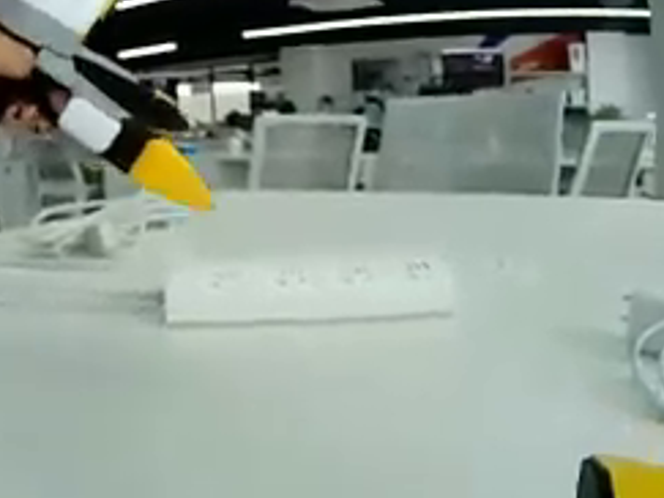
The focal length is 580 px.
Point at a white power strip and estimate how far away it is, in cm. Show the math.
Pixel: (348, 288)
Endpoints: (164, 295), (451, 284)
Apparent size = √((451 - 164)² + (295 - 284)²) = 287 px
Real size ≈ 20.5 cm
Depth = focal length × real size / apparent size = 580 × 20.5 / 287 = 41.4 cm
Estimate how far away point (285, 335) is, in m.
0.38
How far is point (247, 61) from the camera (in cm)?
478.2
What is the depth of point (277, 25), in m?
4.72
